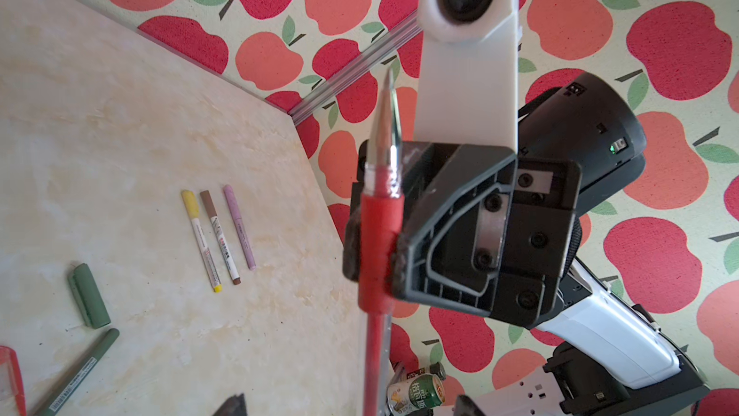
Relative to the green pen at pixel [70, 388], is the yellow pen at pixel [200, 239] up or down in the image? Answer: Up.
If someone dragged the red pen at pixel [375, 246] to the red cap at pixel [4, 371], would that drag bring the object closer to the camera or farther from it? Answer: Farther.
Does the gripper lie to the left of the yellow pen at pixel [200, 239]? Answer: No.
